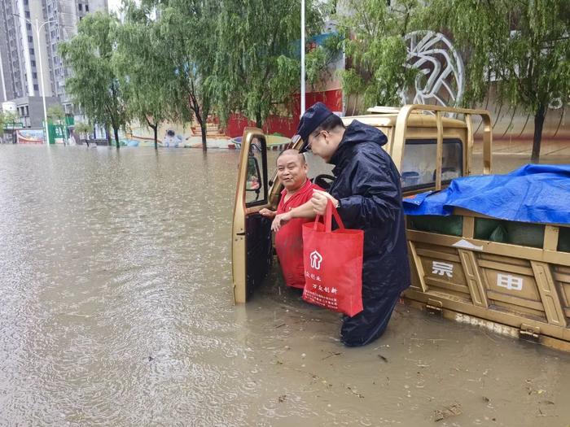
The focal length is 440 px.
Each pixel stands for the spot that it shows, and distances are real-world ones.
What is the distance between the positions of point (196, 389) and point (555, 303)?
2330 mm

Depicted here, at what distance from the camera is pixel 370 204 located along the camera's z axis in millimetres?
2516

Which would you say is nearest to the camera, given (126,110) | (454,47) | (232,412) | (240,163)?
(232,412)

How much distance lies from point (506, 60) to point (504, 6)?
159 centimetres

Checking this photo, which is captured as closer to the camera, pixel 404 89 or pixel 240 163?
pixel 240 163

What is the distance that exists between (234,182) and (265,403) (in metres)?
10.9

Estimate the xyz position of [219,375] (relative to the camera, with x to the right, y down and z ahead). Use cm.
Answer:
(-43, 106, 285)

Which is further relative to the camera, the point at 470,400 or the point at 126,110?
the point at 126,110

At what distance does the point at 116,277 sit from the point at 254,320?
2.02 meters

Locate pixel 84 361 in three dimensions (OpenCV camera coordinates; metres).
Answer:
(-1.41, 1.04, 3.06)

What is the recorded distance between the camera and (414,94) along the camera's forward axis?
19.2 m

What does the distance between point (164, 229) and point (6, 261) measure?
2267 millimetres

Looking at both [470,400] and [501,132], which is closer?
[470,400]

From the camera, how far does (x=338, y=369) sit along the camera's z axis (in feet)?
9.25

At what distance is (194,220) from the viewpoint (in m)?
7.91

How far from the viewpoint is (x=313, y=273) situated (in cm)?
271

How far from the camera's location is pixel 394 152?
11.1 ft

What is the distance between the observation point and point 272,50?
69.4ft

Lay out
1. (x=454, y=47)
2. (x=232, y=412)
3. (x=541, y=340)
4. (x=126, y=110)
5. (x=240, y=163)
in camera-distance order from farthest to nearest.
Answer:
1. (x=126, y=110)
2. (x=454, y=47)
3. (x=240, y=163)
4. (x=541, y=340)
5. (x=232, y=412)

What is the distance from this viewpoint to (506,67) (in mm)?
14227

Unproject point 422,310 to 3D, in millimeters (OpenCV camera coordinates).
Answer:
(1130, 798, 3588)

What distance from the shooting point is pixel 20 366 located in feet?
9.90

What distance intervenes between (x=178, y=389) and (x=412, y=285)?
198 centimetres
